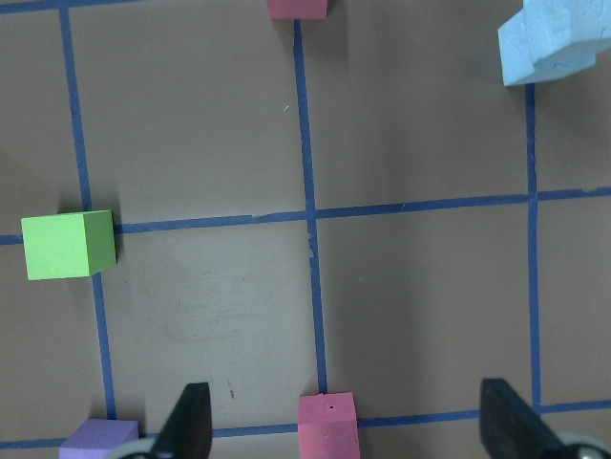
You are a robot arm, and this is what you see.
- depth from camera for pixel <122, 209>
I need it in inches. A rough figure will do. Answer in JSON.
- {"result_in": 19}
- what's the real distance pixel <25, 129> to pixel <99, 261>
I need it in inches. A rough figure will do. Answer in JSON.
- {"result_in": 7}
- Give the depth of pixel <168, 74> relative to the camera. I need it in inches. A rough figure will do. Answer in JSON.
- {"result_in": 18}
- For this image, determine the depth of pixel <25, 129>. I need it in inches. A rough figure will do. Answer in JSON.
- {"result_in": 18}
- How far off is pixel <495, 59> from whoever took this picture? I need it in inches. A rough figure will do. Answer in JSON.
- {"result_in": 18}
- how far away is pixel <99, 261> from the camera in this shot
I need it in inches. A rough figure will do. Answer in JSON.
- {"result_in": 18}
